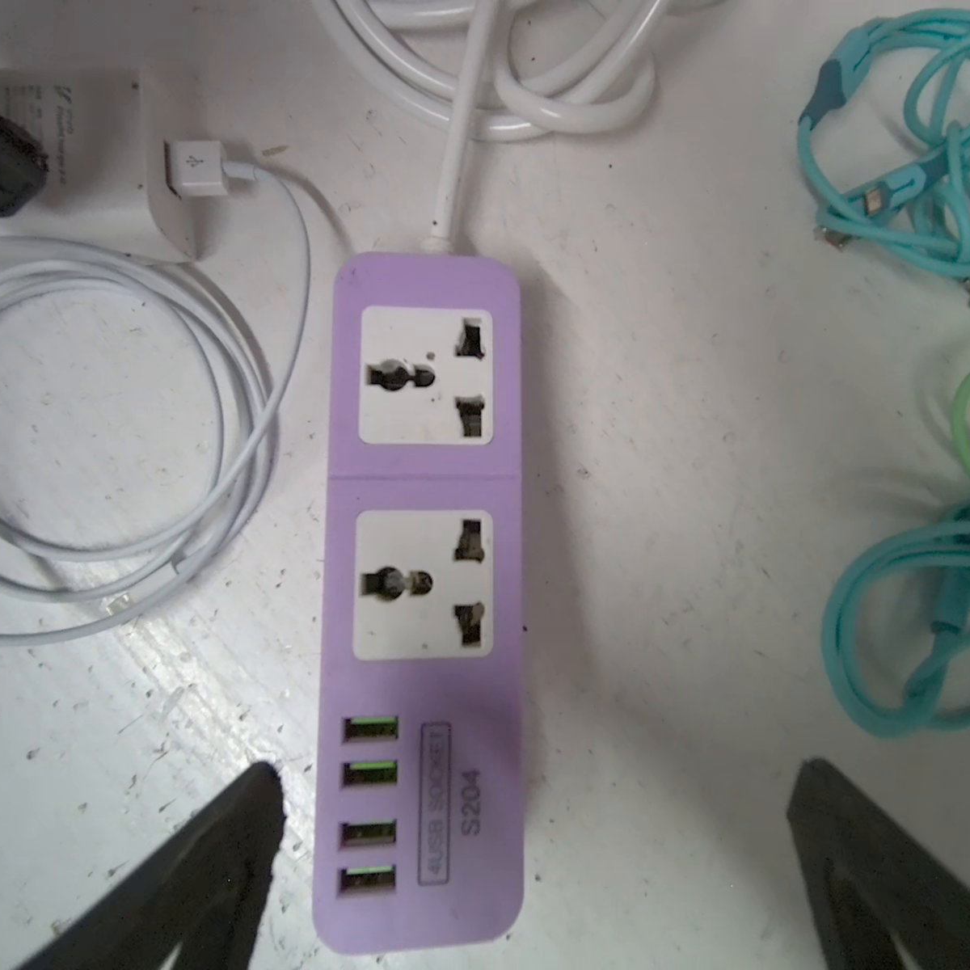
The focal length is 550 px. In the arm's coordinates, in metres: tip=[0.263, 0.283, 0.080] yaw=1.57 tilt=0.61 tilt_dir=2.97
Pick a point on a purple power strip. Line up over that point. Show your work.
Purple power strip: at (424, 588)
Going straight down, the gripper lands at: (517, 719)
Offset right in the image ≈ -0.023 m
Offset up in the image ≈ 0.030 m
Image right, in the arm's axes = (cos(yaw), sin(yaw)) = (cos(1.57), sin(1.57)) = (0.001, 1.000)
Image up, in the arm's axes = (-sin(yaw), cos(yaw)) = (-1.000, 0.001)
Move = offset right × image right + offset up × image up = -0.023 × (0.001, 1.000) + 0.030 × (-1.000, 0.001) = (-0.030, -0.023) m
New position = tip + move = (0.263, 0.283) + (-0.030, -0.023) = (0.233, 0.260) m
Length of the move = √((-0.030)² + (-0.023)²) = 0.038 m
Lined up before moving (within 0.02 m)? 0.038 ≥ 0.02, so no
